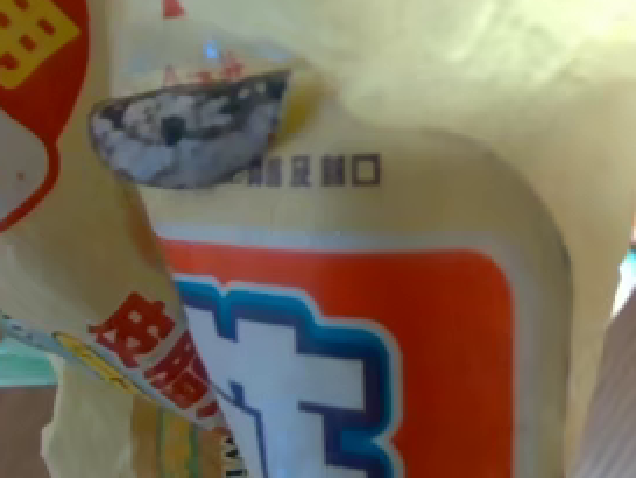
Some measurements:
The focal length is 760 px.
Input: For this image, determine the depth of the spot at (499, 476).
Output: 52 mm
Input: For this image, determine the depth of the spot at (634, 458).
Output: 269 mm
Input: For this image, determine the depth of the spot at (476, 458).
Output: 52 mm
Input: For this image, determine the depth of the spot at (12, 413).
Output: 261 mm
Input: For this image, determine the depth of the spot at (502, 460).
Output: 52 mm
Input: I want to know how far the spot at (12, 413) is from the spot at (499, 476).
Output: 240 mm
